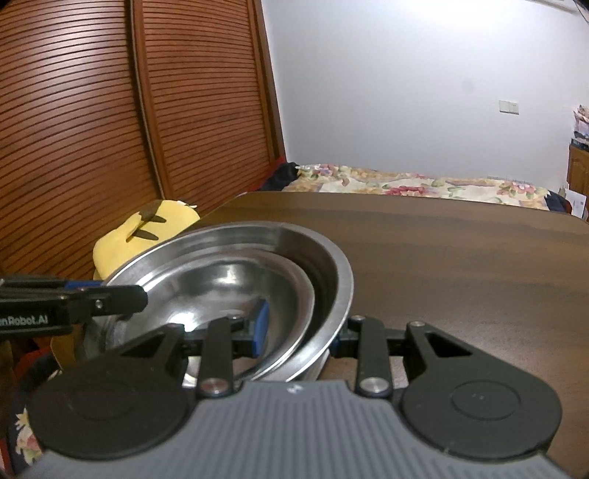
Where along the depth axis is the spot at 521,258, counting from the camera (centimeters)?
22.4 cm.
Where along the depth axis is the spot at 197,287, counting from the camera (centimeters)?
19.6 cm.
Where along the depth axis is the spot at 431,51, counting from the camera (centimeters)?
137.8 cm.
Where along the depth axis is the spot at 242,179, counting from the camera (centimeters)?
119.6 cm.
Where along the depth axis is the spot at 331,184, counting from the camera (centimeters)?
126.6 cm.
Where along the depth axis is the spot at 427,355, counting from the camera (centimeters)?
6.5 cm.
